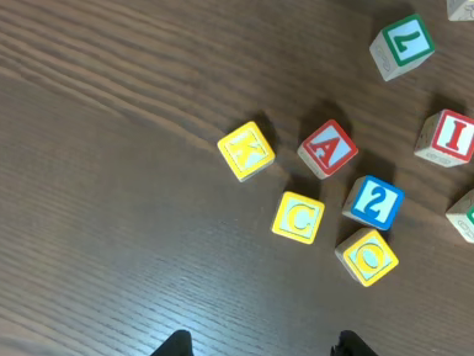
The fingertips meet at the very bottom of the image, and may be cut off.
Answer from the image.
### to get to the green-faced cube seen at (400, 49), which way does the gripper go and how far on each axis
right: 9.8cm, up: 5.2cm, forward: 22.7cm

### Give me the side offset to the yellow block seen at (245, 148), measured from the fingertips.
left: 0.9cm

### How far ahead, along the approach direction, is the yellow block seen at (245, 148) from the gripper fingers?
about 19.4cm

